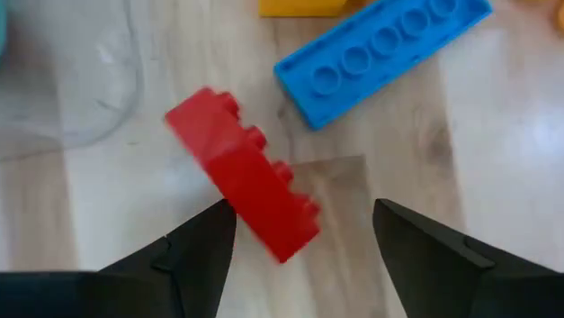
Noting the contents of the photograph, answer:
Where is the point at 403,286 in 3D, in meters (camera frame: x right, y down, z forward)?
(0.036, 0.037, 0.085)

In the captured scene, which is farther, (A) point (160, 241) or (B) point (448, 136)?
(B) point (448, 136)

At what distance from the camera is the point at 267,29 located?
0.129 m

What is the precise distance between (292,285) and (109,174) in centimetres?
9.1

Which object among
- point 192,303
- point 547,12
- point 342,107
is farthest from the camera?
point 547,12

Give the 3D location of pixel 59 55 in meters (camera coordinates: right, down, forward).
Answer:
(-0.093, -0.043, 0.121)

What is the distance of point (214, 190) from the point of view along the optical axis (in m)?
0.124

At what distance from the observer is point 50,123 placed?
0.120 metres

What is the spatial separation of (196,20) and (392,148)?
0.103m

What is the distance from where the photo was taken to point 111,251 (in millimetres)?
120

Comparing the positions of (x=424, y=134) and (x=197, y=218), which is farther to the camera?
(x=424, y=134)

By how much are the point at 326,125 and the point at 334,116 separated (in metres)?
0.012

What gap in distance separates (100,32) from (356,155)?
0.401 ft

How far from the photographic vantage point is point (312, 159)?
128 millimetres

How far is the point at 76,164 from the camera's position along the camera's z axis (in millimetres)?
120

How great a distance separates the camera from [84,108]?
0.398 feet

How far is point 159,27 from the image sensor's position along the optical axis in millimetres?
125

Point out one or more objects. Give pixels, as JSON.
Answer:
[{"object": "clear tray", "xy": [82, 78]}]
